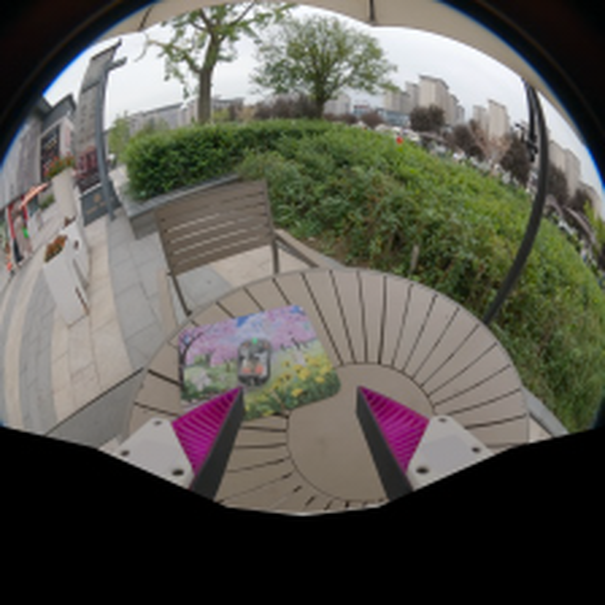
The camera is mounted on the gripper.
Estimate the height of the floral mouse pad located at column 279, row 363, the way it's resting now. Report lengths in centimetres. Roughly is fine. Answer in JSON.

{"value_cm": 3}

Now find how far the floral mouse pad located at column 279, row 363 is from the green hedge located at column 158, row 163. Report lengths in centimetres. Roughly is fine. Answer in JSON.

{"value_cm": 321}

